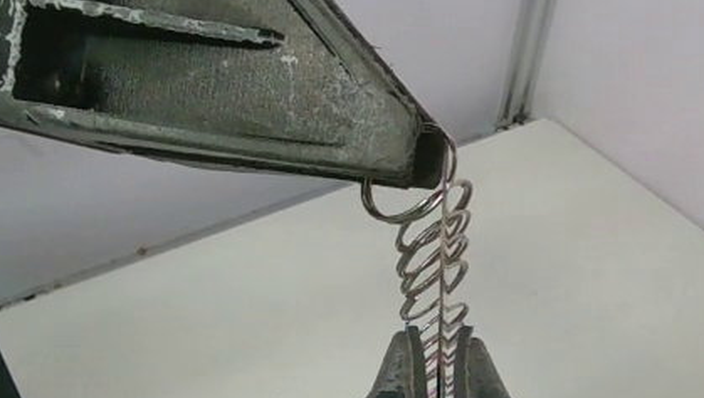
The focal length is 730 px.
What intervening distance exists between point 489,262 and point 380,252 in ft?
0.377

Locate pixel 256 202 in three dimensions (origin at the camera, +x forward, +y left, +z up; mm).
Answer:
(859, 107, -6)

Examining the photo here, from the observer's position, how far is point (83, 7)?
6.11 inches

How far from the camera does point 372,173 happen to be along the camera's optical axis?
144 millimetres

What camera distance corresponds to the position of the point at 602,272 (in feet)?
2.438

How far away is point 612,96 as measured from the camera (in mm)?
877

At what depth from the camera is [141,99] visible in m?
0.159

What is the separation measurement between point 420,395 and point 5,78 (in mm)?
103

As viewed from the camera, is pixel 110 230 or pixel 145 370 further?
pixel 110 230

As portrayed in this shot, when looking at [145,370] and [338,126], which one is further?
[145,370]

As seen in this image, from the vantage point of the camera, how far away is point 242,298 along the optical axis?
69.9 cm

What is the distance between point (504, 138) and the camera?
93.2cm

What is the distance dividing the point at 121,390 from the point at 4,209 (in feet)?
0.692

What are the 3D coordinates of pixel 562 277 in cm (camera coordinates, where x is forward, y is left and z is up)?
(73.5, -22.0, -8.2)

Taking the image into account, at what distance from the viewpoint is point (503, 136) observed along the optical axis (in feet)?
3.056

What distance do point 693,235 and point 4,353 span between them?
27.90 inches

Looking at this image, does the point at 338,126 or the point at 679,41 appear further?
the point at 679,41
